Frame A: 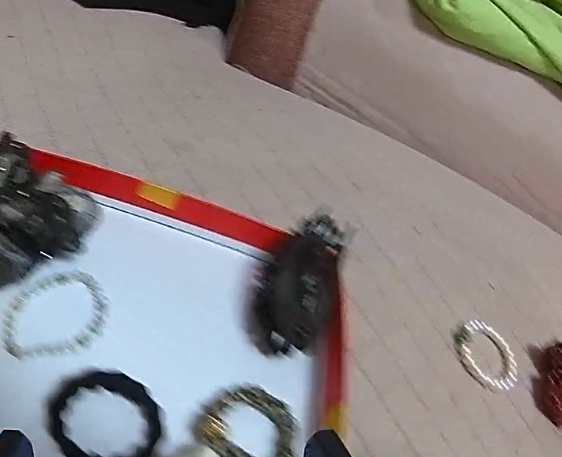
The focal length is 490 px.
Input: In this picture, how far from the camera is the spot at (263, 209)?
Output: Approx. 0.399 meters.
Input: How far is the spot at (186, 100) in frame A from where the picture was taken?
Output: Approx. 0.490 meters.
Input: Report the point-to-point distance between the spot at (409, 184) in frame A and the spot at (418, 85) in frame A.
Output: Approx. 0.166 meters.
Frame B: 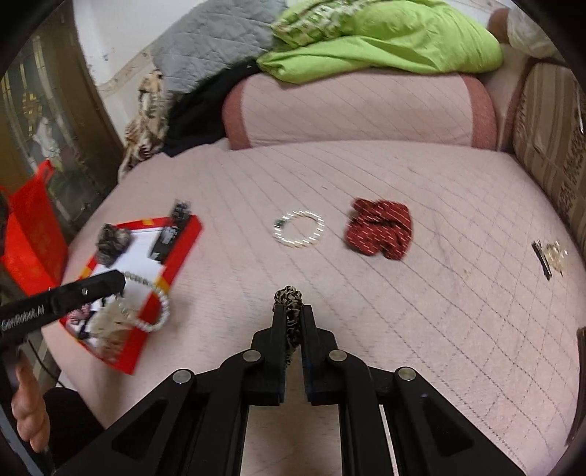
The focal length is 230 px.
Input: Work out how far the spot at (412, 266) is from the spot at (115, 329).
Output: Approx. 0.351 meters.
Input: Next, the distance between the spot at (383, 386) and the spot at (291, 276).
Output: Approx. 0.198 meters.
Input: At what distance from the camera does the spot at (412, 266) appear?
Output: Approx. 0.226 meters.
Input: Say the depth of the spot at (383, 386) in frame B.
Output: Approx. 0.061 meters.
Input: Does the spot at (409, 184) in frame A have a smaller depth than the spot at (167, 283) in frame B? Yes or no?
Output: No.
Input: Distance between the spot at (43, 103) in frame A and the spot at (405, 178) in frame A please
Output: Approx. 0.387 meters.
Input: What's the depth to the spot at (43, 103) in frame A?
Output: Approx. 0.400 meters.
